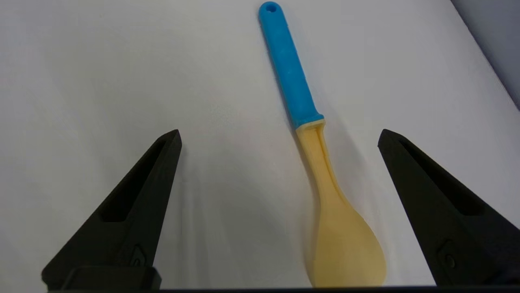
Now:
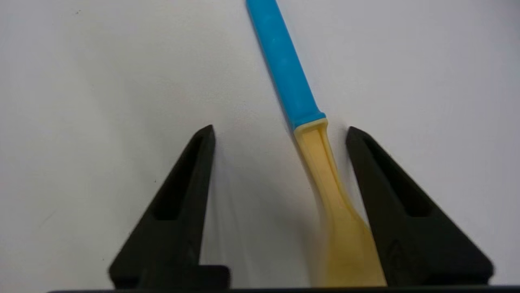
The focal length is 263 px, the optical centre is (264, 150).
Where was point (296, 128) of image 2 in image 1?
moved
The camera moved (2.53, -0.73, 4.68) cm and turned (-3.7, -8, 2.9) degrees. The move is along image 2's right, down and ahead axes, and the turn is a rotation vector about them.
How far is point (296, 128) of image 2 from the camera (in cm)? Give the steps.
Match in image 1: it moved, so can't triangulate
Depth by eye ≈ 10.3 cm
